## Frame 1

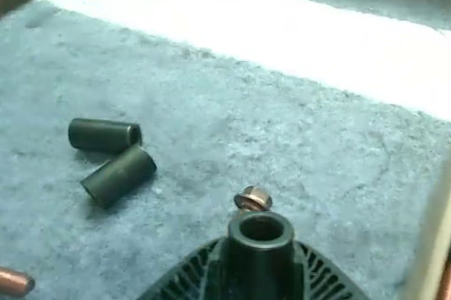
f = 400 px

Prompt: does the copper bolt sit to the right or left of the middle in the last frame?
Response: Left

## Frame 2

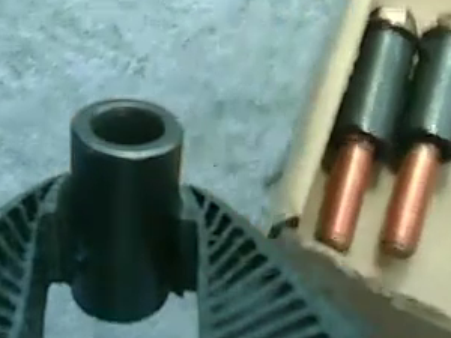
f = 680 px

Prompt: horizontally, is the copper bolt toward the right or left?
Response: Right

